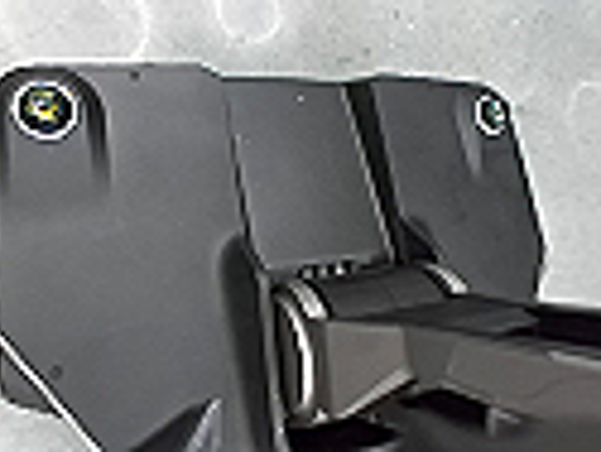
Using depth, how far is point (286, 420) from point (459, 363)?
19.3 centimeters
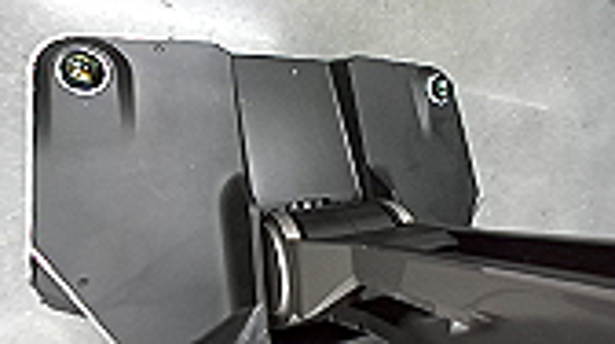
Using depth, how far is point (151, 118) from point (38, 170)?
12.6 centimeters
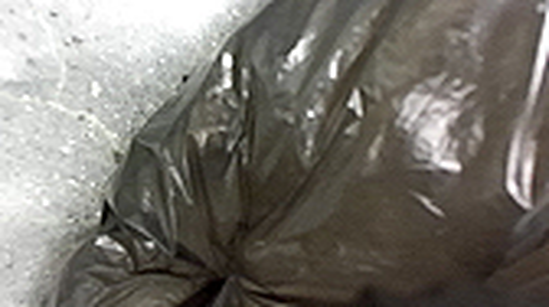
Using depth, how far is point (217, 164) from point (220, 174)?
0.5 centimeters
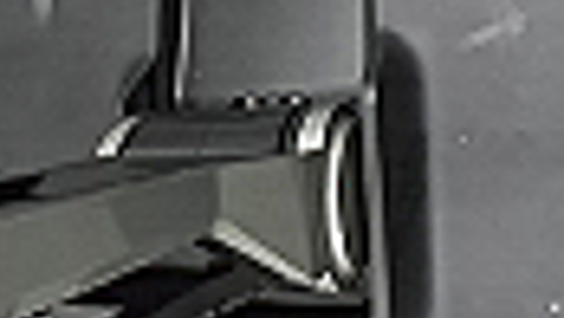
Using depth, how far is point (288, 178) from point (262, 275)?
5.2 centimeters
